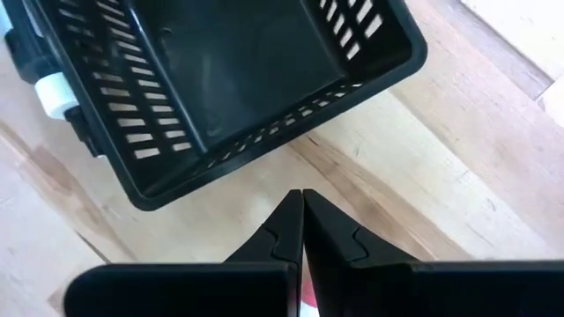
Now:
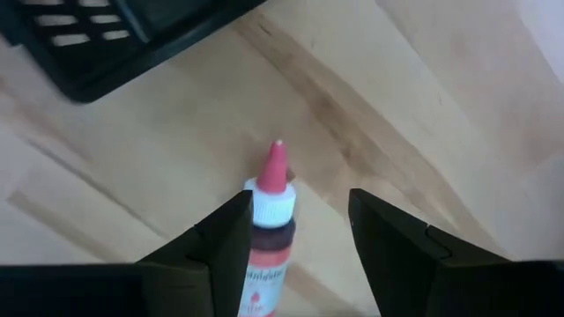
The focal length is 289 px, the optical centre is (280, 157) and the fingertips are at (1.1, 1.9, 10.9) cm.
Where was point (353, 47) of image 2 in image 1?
[397, 155]
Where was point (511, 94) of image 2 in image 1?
out of view
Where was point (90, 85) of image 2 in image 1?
[158, 195]
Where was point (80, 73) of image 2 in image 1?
[150, 184]
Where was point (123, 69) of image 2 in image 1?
[189, 180]
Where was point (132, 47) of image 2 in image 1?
[195, 157]
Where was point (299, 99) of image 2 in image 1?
[344, 203]
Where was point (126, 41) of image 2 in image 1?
[190, 152]
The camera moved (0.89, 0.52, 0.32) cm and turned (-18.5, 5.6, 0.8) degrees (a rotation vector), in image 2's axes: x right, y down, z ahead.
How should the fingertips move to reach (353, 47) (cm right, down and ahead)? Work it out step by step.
Match in image 1: (397, 155)
Lens distortion: small
Corrected for the turn = (397, 155) rotated by (18.5, -5.6, -0.8) degrees = (370, 58)
Shift in x = 370 - 353 = 17 px
Pixels from centre = 370 - 280 = 90 px
Depth = (focal length * move right - pixels from centre * move ahead) / shift = (289 * 0.89 - 90 * 0.32) / 17 = (257.21 - 28.8) / 17 = 228.41 / 17 = 13.4 cm
Right of the camera = (x - centre x) * depth / focal length = (353 - 280) * 13.4 / 289 = 3.4 cm
Down from the camera = (y - centre y) * depth / focal length = (47 - 157) * 13.4 / 289 = -5.1 cm
Offset = (right, down, depth) - fingertips = (3.4, -5.1, 13.4) - (1.1, 1.9, 10.9) = (2.3, -7.0, 2.5) cm
Between the fingers? no
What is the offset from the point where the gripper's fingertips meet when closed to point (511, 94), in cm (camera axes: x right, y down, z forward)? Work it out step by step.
Match in image 1: out of view, so can't triangulate
Depth by eye ~ 15.1 cm
Right of the camera = (x - centre x) * depth / focal length = (511 - 280) * 15.1 / 289 = 12.1 cm
Down from the camera = (y - centre y) * depth / focal length = (94 - 157) * 15.1 / 289 = -3.3 cm
Offset = (right, down, depth) - fingertips = (12.1, -3.3, 15.1) - (1.1, 1.9, 10.9) = (11.0, -5.2, 4.2) cm
Between the fingers? no
